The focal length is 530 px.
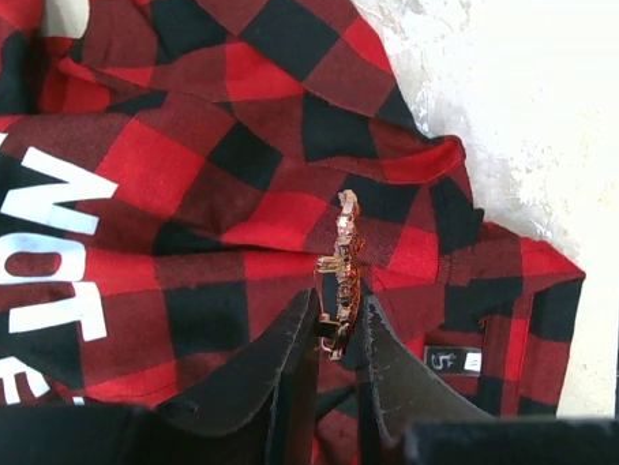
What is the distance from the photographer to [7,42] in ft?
0.837

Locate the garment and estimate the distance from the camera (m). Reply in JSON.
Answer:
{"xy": [194, 87], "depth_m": 0.248}

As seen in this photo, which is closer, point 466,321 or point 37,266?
point 37,266

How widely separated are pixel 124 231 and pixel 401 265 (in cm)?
12.7

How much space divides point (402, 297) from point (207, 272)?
9.9 centimetres

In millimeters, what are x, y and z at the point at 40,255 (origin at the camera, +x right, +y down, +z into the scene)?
(-109, 9, 228)

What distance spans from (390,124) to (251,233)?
87 millimetres

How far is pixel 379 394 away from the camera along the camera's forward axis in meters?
0.079

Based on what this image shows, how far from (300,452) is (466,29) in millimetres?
232

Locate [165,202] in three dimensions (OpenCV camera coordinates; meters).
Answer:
(-0.065, -0.014, 0.248)

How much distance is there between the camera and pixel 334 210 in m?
0.248

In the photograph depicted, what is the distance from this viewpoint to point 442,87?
0.892ft

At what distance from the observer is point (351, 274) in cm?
12.7

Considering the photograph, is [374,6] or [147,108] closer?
[147,108]

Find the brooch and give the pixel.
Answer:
(341, 273)

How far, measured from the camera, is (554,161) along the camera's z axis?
10.73 inches

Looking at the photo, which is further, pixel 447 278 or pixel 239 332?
pixel 239 332

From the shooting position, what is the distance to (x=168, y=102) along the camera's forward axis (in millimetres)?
242

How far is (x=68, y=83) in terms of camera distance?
282 millimetres
